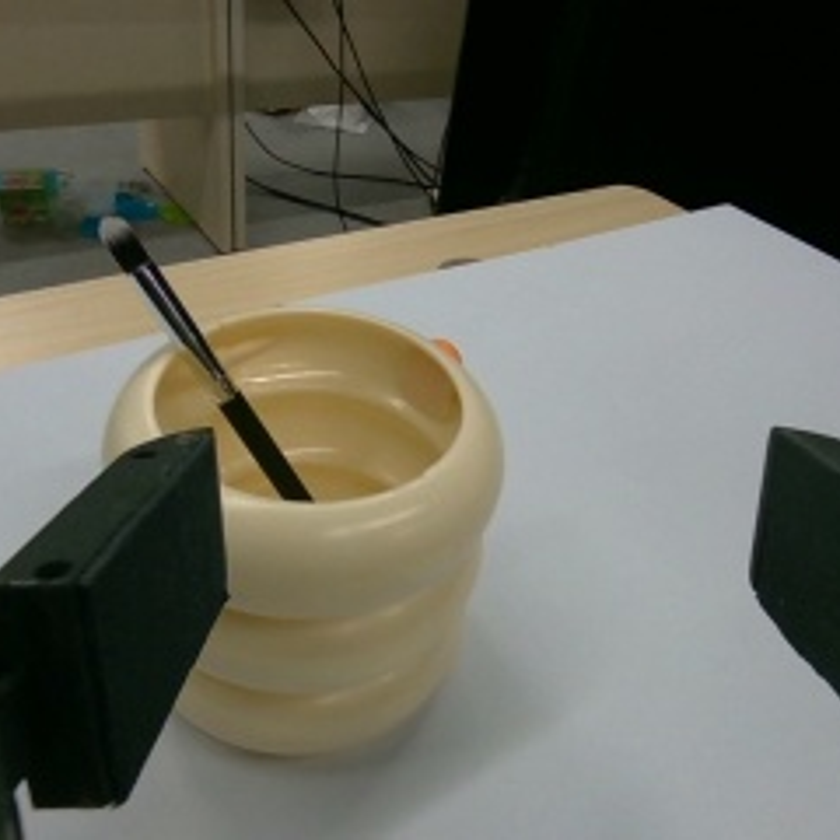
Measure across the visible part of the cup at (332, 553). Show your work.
Physical span ≈ 12.5 cm
Endpoints: (266, 312), (383, 734)
Span in the image = √((383 - 266)² + (734 - 312)²) = 438 px
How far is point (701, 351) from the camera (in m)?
0.425
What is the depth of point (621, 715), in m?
0.243
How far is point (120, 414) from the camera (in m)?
0.181
